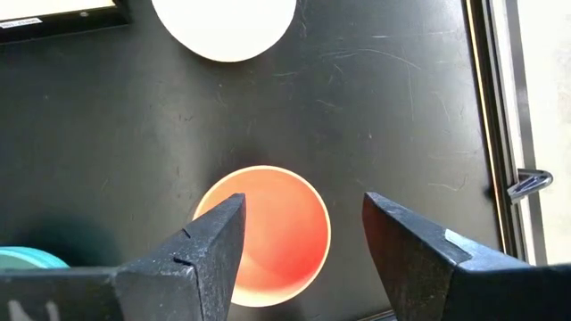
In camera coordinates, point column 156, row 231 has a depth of 35.5 cm.
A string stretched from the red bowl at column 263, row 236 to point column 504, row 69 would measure 43.4 cm.
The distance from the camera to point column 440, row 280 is 6.3 cm.
